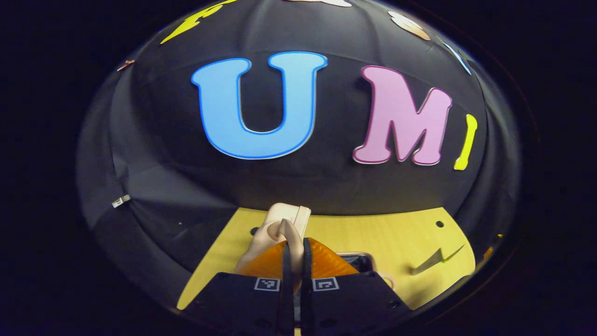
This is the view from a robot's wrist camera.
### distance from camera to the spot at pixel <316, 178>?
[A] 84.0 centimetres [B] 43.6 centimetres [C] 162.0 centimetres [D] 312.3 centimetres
B

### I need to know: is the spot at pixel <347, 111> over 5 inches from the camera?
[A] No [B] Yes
B

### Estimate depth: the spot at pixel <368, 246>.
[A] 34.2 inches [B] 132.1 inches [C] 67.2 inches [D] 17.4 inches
D

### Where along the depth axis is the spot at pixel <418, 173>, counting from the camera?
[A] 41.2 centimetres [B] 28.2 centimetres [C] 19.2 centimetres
A

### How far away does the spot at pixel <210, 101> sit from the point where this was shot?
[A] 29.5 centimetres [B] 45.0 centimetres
A

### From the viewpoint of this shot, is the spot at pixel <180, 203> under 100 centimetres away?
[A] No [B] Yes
B

